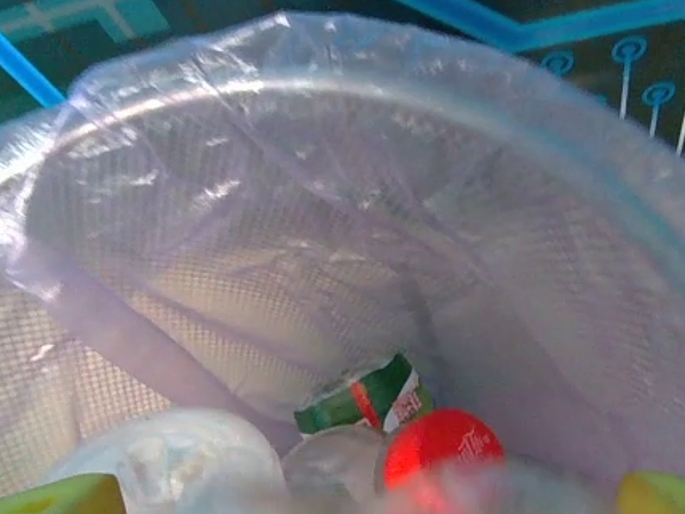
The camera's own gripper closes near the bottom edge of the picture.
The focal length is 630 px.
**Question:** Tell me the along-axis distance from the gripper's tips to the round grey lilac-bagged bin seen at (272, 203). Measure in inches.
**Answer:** Approximately 5.1 inches.

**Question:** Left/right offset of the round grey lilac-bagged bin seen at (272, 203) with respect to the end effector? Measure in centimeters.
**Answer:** For the round grey lilac-bagged bin seen at (272, 203): 3.1 centimeters to the left.

